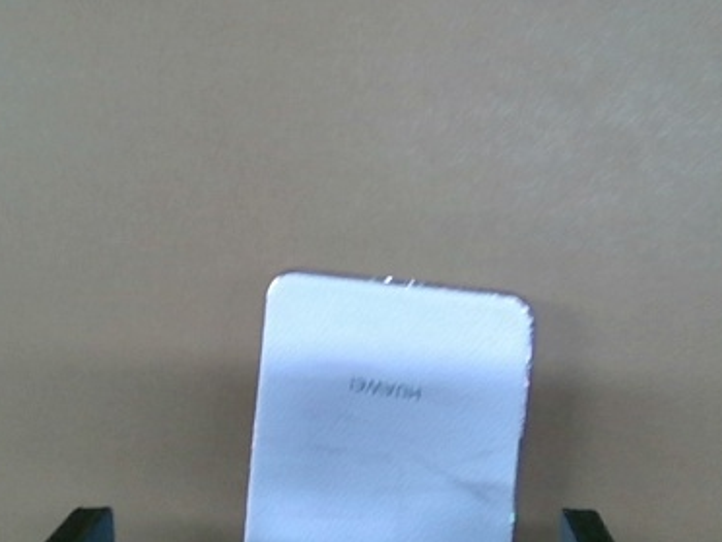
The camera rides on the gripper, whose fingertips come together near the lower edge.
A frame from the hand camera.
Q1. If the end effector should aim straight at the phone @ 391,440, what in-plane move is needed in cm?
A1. right by 1.2 cm, up by 0.5 cm

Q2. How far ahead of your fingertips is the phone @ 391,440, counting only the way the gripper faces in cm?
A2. 3.9 cm

